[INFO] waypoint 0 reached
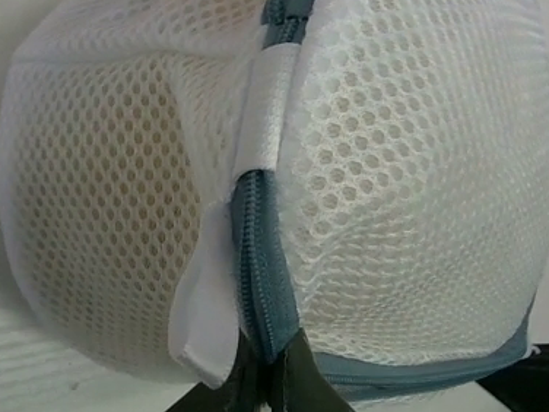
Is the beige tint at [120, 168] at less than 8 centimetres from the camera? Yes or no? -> no
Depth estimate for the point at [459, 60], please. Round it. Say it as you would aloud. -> fifteen centimetres
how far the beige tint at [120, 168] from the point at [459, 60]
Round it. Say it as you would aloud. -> ten centimetres
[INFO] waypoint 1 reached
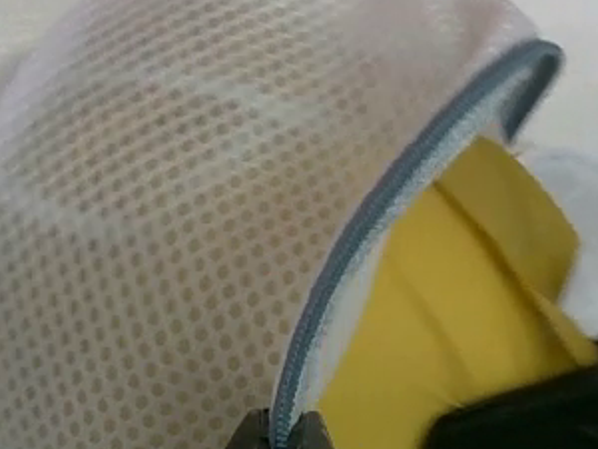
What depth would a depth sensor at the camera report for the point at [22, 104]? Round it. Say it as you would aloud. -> eighteen centimetres
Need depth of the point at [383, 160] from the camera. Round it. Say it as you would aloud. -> fifteen centimetres
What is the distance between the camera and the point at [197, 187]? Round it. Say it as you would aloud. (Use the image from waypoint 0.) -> fourteen centimetres
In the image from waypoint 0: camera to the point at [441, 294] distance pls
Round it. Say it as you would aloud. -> seventeen centimetres
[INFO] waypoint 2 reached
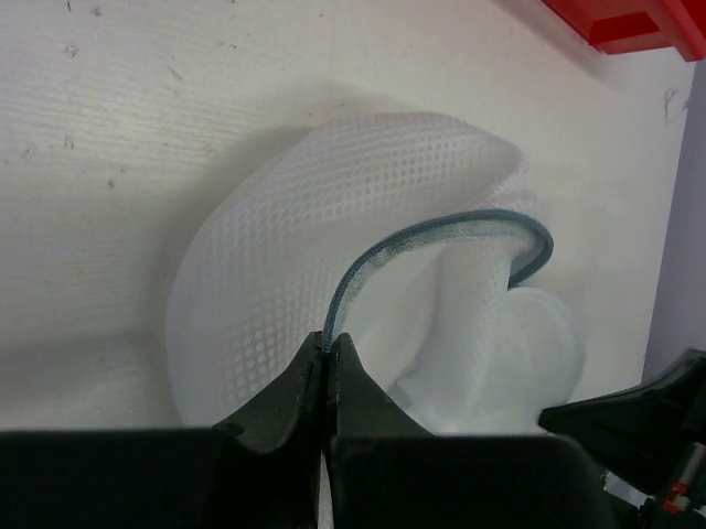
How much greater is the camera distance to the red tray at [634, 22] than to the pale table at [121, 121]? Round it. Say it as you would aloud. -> seventeen centimetres
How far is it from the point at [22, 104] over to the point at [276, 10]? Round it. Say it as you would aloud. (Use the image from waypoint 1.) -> six centimetres
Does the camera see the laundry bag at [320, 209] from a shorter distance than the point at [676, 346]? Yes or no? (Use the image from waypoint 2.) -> yes
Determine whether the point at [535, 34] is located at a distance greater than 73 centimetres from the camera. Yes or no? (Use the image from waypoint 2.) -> no
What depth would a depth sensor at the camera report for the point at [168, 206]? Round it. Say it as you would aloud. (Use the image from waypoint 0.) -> fifteen centimetres
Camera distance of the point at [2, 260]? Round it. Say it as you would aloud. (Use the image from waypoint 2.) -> fourteen centimetres
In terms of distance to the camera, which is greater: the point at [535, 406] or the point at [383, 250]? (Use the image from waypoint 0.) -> the point at [535, 406]
